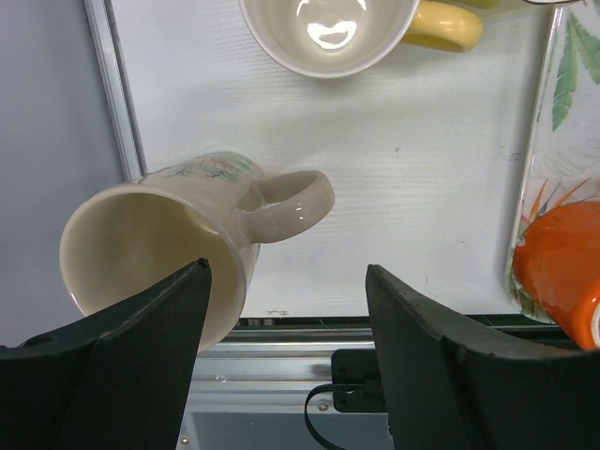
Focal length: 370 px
> Determine which of the leaf-patterned tray located at [561, 175] and the yellow handle located at [441, 25] is farther from the gripper's fingertips and name it.
the leaf-patterned tray
> Are the jaws located left of the orange mug located at [557, 253] in this frame?
yep
> To drag the yellow handle located at [441, 25] across to the orange mug located at [557, 253], does it go up or down in the image?
down
> If someone dragged the yellow handle located at [441, 25] to the orange mug located at [557, 253], would that drag bring the object closer to the camera or farther from it?
farther
